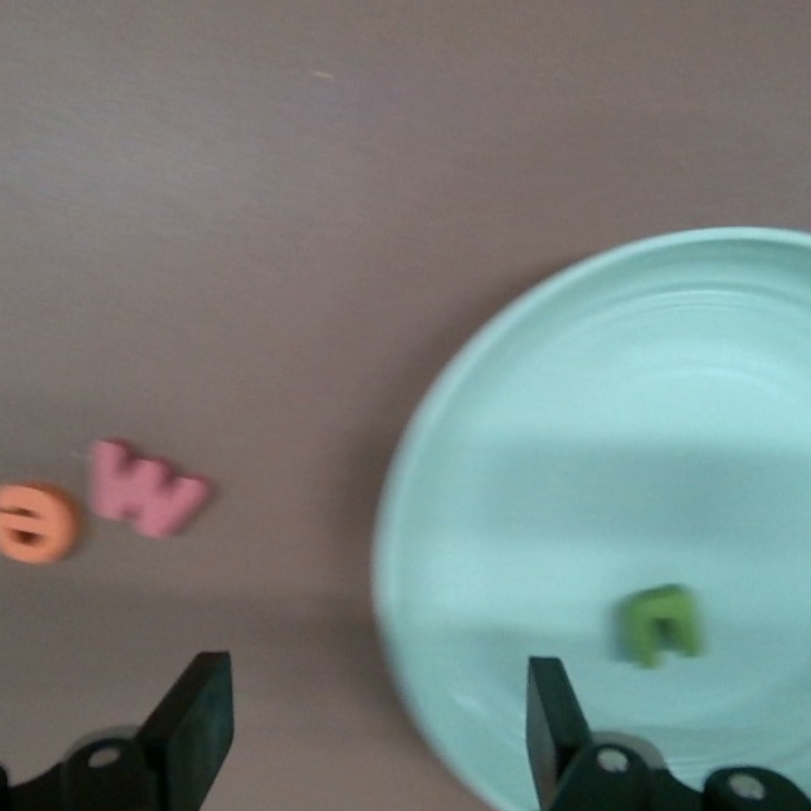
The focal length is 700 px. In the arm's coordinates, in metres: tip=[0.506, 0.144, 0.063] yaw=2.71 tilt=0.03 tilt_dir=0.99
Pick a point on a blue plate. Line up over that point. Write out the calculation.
Blue plate: pixel (738, 414)
Spot straight below the gripper: (391, 617)
Offset right in the picture: about 0.109 m
Offset up in the picture: about 0.057 m
Picture right, in the arm's axes = (cos(yaw), sin(yaw)) = (cos(2.71), sin(2.71)) = (-0.908, 0.418)
Picture up, in the arm's axes = (-sin(yaw), cos(yaw)) = (-0.418, -0.908)
Move = offset right * picture right + offset up * picture up = 0.109 * (-0.908, 0.418) + 0.057 * (-0.418, -0.908) = (-0.123, -0.006) m
New position = tip + move = (0.506, 0.144) + (-0.123, -0.006) = (0.383, 0.138) m
Length of the move = sqrt((-0.123)^2 + (-0.006)^2) = 0.123 m
Already lined up (within 0.02 m)? 0.123 >= 0.02, so no
